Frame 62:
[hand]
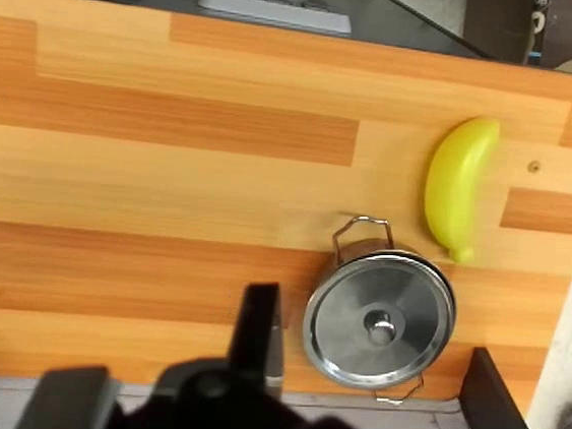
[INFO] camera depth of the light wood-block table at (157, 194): 46.9 centimeters
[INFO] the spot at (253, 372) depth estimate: 12.1 centimeters
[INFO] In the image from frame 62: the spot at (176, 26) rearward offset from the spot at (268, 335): 29.9 centimeters
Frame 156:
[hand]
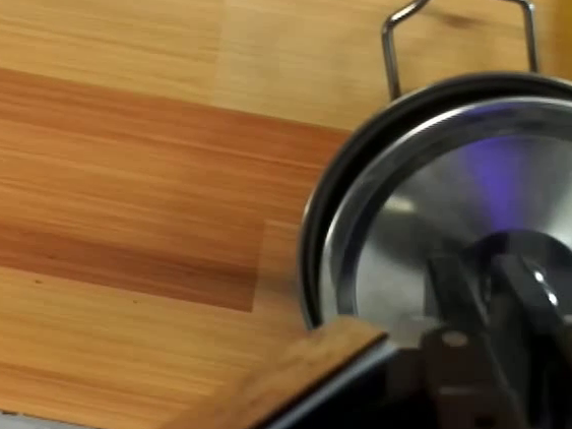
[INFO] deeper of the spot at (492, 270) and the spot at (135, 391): The spot at (135, 391)
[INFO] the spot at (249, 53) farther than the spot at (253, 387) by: 10.7 centimeters
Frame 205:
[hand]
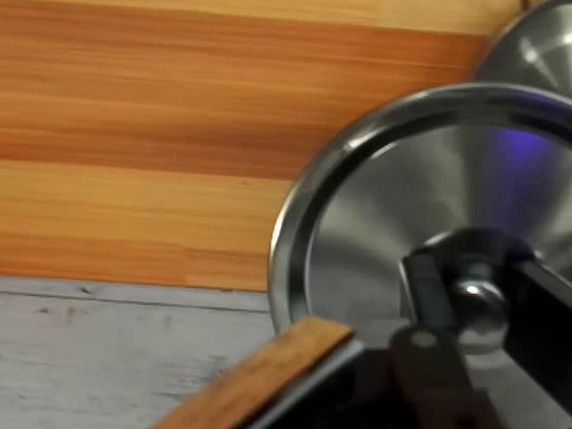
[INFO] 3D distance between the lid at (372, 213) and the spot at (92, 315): 15.2 centimeters
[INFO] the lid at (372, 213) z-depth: 18.5 centimeters
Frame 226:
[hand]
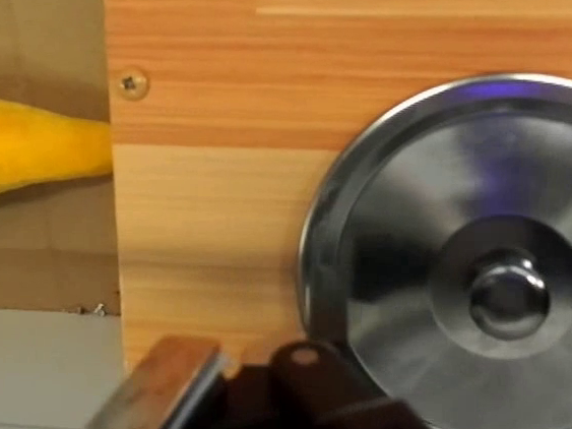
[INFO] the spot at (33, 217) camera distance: 29.8 centimeters
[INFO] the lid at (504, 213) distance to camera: 17.9 centimeters
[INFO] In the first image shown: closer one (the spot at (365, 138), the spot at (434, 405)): The spot at (365, 138)
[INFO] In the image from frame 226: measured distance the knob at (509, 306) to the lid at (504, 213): 2.3 centimeters
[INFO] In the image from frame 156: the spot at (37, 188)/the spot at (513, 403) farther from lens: The spot at (37, 188)
